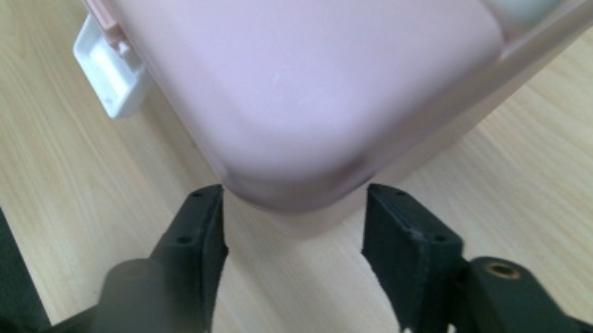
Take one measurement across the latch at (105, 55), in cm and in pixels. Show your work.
Physical size ≈ 4.5 cm
Edge pixels: (86, 21), (135, 108)
Size in pixels = √((135 − 86)² + (108 − 21)²) = 100 px
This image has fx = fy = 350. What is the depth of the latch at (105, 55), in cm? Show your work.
Distance from the camera = focal length × physical size / size in pixels = 350 × 4.5 / 100 = 15.8 cm
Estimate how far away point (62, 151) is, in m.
0.27
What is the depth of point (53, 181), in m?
0.26
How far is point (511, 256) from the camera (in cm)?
20.3
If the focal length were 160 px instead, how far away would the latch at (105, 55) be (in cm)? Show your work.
Distance from the camera = focal length × physical size / size in pixels = 160 × 4.5 / 100 = 7.2 cm
